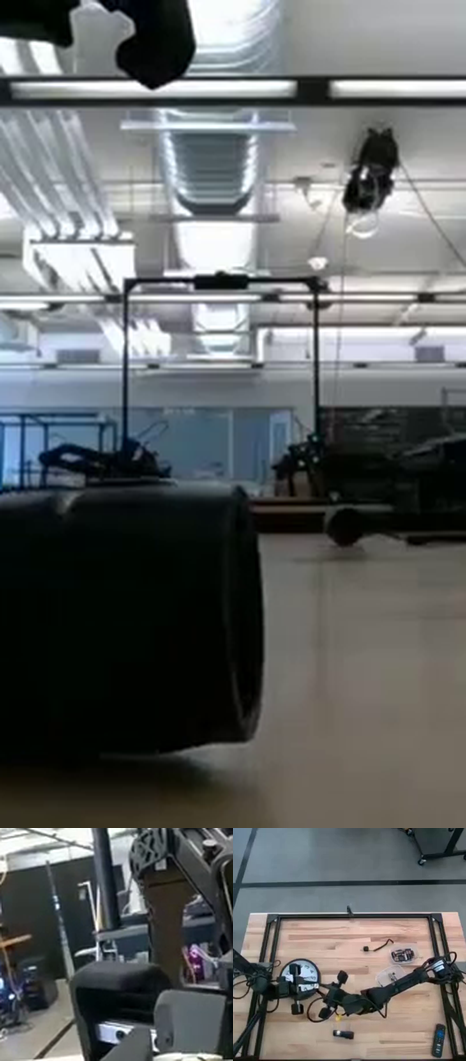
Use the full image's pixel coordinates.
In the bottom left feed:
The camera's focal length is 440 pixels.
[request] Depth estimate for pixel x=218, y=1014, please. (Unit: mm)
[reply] 147 mm.
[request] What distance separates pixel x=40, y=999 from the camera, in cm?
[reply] 468.3 cm.
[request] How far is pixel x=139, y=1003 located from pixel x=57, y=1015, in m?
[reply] 4.219 m.
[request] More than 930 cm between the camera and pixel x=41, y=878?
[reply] Nope.
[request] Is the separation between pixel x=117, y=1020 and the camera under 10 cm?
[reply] Nope.
